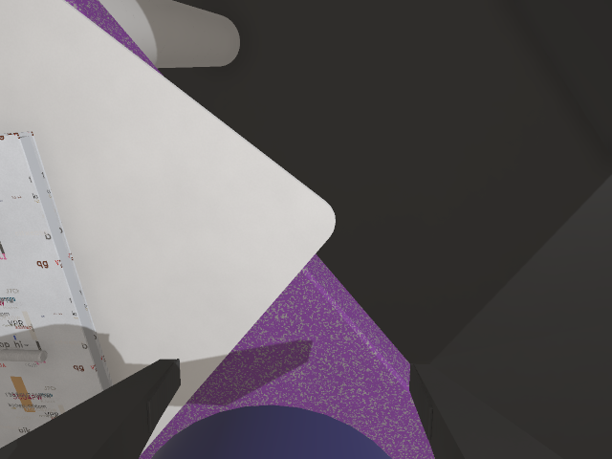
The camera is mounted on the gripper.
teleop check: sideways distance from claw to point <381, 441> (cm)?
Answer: right by 4.8 cm
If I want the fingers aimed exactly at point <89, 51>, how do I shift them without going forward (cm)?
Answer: left by 9.4 cm, then up by 13.5 cm
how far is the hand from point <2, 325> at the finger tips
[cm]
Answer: 18.7 cm
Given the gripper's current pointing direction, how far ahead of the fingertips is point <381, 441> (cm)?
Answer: 6.7 cm
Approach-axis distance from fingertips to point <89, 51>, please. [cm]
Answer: 3.7 cm
